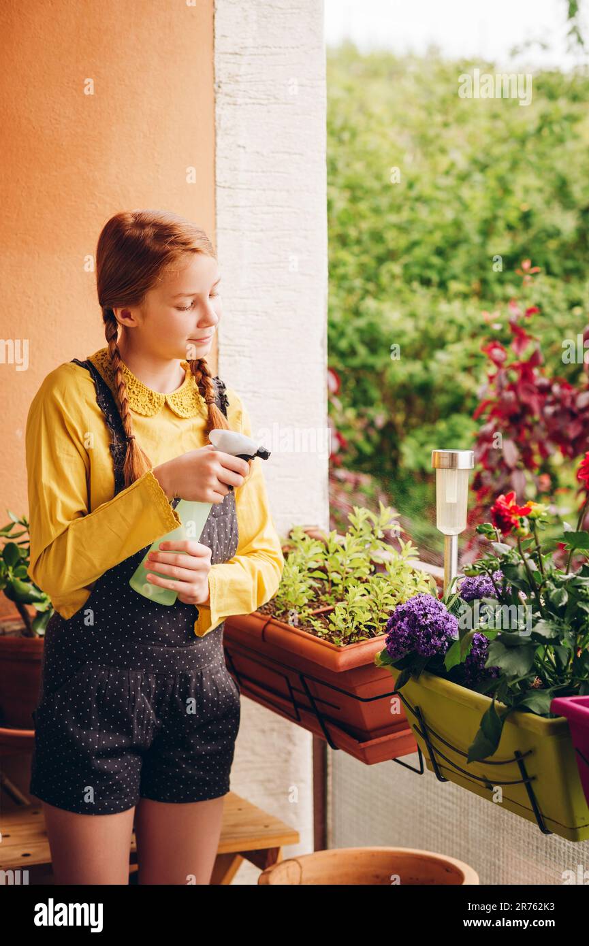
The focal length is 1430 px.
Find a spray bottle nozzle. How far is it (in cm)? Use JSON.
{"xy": [237, 444], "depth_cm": 223.2}
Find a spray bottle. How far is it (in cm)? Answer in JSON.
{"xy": [193, 514], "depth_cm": 231.9}
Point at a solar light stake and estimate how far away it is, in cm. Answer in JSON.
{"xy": [451, 501], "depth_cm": 242.3}
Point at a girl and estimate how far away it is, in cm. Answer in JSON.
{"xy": [92, 547], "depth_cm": 226.6}
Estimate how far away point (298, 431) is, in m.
3.12
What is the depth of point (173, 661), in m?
2.37
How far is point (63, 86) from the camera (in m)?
2.84
